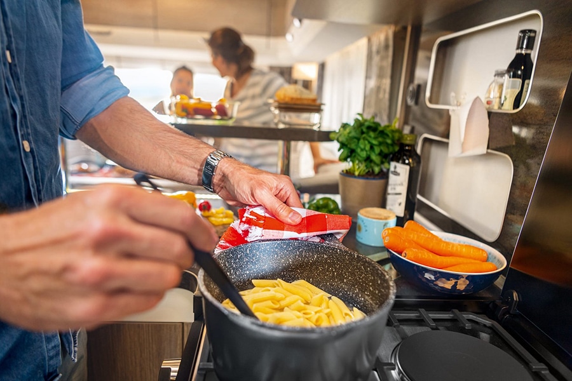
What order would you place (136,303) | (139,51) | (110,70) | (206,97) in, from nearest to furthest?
(136,303) → (110,70) → (139,51) → (206,97)

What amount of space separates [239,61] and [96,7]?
1.92m

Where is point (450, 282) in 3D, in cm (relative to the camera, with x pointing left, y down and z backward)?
(-28, 16, -65)

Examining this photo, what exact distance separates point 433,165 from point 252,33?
2663 millimetres

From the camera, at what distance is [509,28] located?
84cm

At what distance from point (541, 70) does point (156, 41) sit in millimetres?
3372

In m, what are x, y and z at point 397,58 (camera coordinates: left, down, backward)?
(-0.42, -0.50, -1.43)

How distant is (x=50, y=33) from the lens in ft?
2.05

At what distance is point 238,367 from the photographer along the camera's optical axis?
1.18 ft

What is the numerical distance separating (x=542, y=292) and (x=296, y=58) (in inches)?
136

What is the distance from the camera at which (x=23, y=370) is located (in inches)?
21.9

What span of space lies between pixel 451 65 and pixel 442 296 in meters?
0.72

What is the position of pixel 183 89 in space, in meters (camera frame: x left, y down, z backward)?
(0.80, -0.79, -2.96)

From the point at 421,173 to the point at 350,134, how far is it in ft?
1.04

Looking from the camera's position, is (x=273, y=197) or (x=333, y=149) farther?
(x=333, y=149)

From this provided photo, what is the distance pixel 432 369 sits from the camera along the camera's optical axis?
47cm

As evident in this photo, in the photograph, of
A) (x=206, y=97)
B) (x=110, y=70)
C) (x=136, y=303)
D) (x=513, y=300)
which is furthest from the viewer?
(x=206, y=97)

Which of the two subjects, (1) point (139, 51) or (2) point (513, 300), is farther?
(1) point (139, 51)

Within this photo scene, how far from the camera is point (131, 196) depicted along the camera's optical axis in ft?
0.86

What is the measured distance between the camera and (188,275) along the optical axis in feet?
2.95

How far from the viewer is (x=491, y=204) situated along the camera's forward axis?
0.86 metres

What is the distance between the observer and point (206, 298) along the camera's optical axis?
1.20 ft
